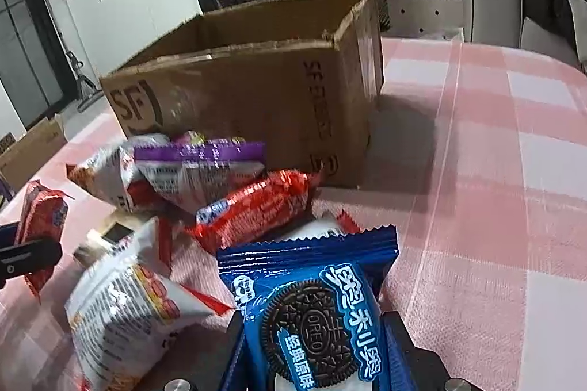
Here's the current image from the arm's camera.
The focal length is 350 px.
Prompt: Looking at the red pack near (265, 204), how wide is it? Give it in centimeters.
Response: 3.1 cm.

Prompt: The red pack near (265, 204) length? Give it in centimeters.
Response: 8.4 cm.

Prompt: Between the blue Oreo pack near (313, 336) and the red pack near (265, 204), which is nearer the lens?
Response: The blue Oreo pack.

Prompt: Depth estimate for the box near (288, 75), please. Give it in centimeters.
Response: 22.2 cm.

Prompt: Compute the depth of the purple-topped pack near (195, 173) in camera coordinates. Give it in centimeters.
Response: 22.1 cm.

